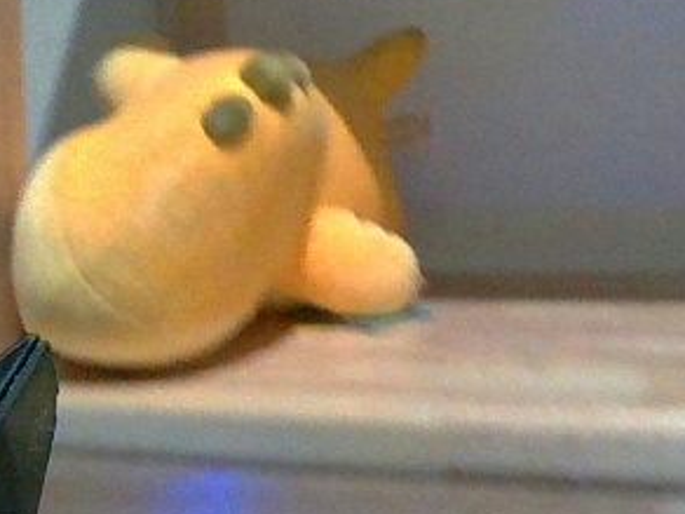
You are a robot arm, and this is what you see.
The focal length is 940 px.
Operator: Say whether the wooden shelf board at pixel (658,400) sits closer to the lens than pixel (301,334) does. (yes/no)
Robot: Yes.
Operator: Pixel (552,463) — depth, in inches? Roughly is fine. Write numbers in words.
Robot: Ten inches.
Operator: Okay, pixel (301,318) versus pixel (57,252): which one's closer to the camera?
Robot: Pixel (57,252).
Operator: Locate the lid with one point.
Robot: Lid not visible.
